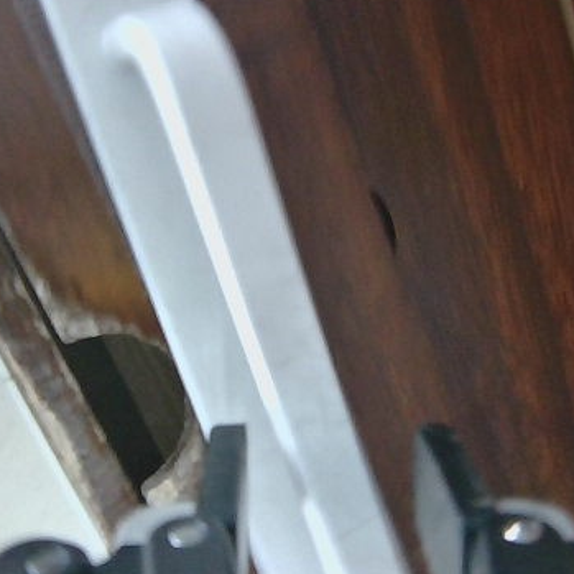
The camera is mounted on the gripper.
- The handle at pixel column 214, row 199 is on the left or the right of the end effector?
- left
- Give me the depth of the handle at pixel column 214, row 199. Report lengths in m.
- 0.156 meters
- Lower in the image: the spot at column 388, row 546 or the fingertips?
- the spot at column 388, row 546
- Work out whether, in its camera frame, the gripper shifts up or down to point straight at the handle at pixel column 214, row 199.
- up
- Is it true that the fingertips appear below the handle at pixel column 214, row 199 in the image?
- yes
